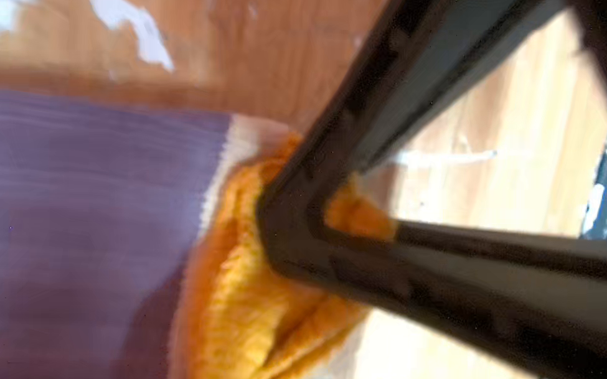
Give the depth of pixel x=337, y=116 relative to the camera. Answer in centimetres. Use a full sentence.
The estimated depth of pixel x=337, y=116 from the camera is 6.6 cm.

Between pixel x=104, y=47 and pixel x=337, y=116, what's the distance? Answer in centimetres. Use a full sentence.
As the crow flies, pixel x=104, y=47 to pixel x=337, y=116 is 5.0 cm.

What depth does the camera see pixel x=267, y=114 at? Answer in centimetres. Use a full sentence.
From the viewpoint of this photo, pixel x=267, y=114 is 9.6 cm away.

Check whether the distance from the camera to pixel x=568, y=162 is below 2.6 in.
nope

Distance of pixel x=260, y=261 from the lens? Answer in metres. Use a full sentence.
The distance from the camera to pixel x=260, y=261 is 0.084 m.

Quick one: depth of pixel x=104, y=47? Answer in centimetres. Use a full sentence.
Pixel x=104, y=47 lies at roughly 7.9 cm from the camera.

